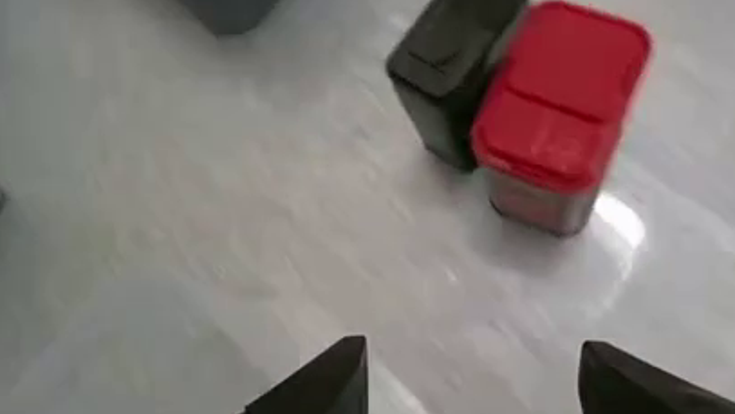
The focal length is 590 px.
the red container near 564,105 forward separation from the jaw tips along the gripper's pointing direction: 11.5 cm
the black box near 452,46 forward separation from the jaw tips along the gripper's pointing direction: 13.4 cm
lateral correction for the red container: right
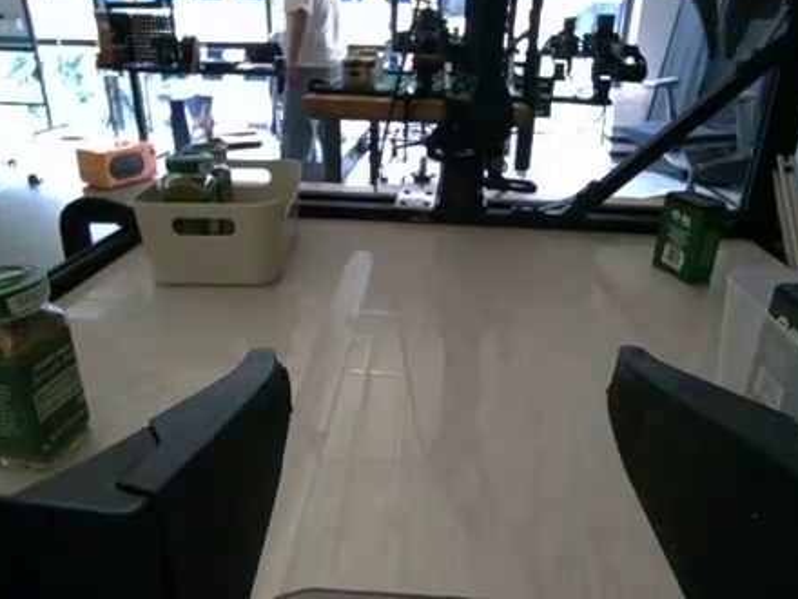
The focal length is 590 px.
the green-lidded jar forward separation from the jaw tips along the gripper's pointing direction: 17.8 cm
lateral correction for the green-lidded jar: left
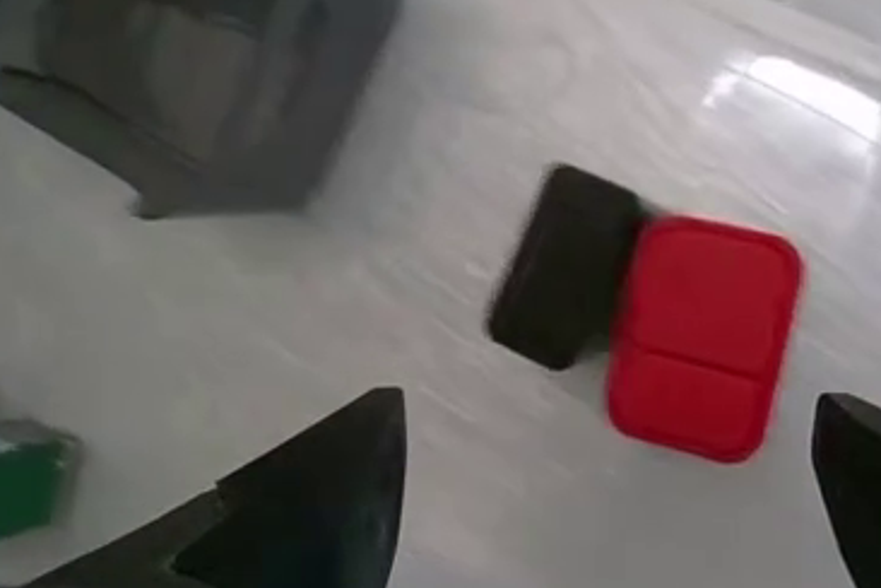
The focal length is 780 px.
the grey tray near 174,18 forward separation from the jaw tips along the gripper's pointing direction: 28.8 cm
lateral correction for the grey tray: left
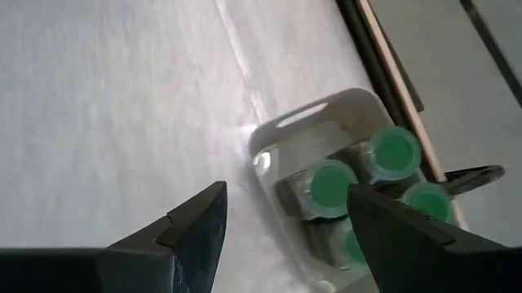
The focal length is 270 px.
the jars near 331,183 forward separation from the jaw tips along the gripper's pointing direction: 9.8 cm
lateral correction for the jars near 331,183: right
